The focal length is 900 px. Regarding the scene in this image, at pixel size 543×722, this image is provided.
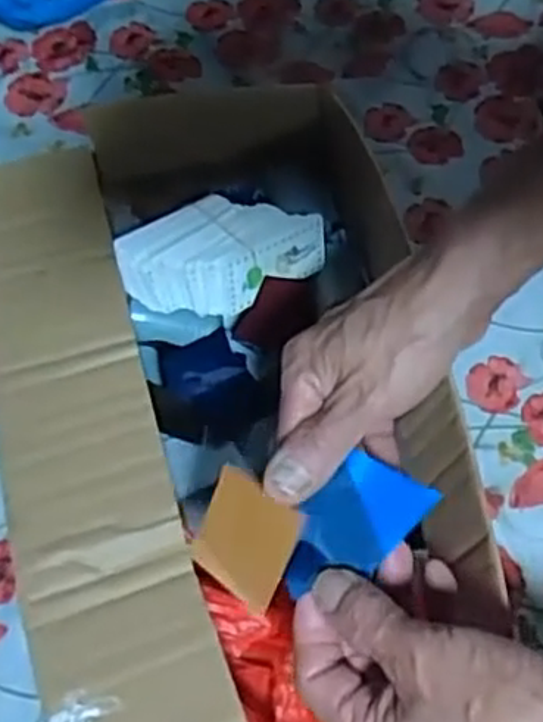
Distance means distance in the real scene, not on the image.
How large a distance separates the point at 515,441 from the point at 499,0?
39.2 cm

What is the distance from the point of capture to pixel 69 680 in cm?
46.2

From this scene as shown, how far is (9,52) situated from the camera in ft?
2.48

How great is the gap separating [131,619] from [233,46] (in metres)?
0.46

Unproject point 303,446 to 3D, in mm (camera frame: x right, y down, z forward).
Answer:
(15, 35, 403)

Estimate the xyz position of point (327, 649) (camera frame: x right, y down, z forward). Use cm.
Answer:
(2.5, 11.8, 40.3)

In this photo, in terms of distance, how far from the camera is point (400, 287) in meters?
0.40

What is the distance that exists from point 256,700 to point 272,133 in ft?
1.14

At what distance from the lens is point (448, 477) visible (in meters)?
0.49

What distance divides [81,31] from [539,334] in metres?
0.46

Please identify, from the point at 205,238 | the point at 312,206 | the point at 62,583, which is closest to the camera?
the point at 62,583

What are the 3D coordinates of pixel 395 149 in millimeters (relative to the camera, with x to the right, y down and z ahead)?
(95, -163, 676)

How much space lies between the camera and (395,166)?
666 millimetres

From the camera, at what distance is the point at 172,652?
1.551 ft

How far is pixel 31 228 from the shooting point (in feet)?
1.89

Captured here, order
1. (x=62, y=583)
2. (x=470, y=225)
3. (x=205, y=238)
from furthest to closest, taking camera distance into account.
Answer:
(x=205, y=238) → (x=62, y=583) → (x=470, y=225)

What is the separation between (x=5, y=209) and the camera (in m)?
0.59

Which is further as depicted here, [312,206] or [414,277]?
[312,206]

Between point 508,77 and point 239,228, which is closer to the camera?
point 239,228

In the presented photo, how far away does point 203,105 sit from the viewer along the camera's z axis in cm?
59.3

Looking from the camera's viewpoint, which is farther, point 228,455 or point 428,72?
point 428,72

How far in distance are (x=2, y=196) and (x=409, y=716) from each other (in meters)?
0.40

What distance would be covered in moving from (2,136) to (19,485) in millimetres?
338
